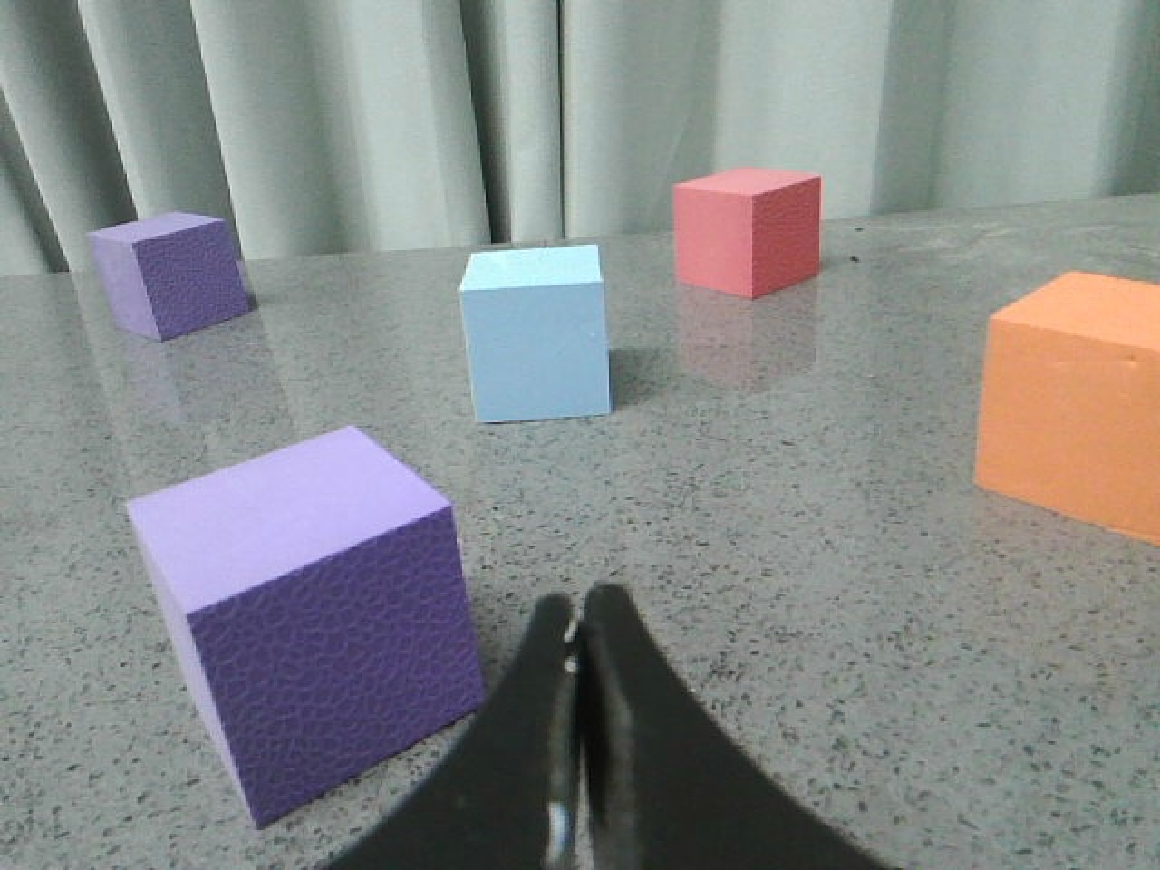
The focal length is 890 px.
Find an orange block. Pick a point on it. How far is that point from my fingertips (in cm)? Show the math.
Where the fingertips would meet: at (597, 659), depth ≈ 11.7 cm
Orange block: at (1070, 408), depth ≈ 27.6 cm
Forward = object depth − fingertip depth = 27.6 − 11.7 = 15.9 cm
Right of the fingertips ≈ 14.9 cm
Down from the fingertips ≈ -3.4 cm
Total distance = √(forward² + right² + down²) = √(15.9² + 14.9² + (-3.4)²) = 22.1 cm
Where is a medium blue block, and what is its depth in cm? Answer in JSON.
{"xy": [533, 299], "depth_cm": 36.9}
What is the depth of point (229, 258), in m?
0.554
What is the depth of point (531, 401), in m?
0.387
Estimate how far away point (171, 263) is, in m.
0.525
